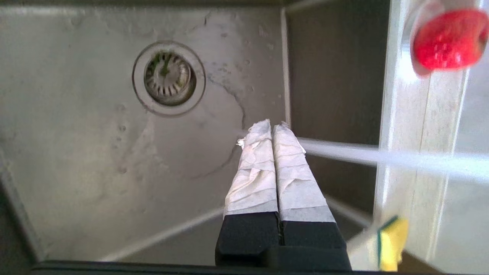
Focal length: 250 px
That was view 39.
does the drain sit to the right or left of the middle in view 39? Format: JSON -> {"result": "left"}
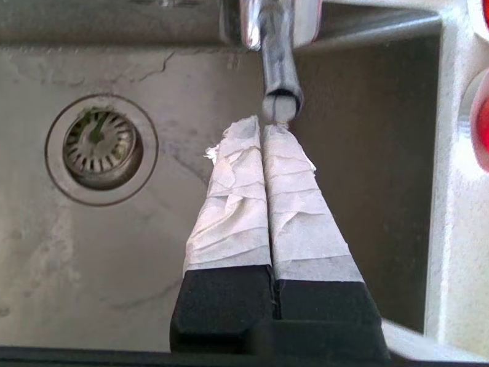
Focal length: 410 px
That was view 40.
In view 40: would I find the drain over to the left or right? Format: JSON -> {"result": "left"}
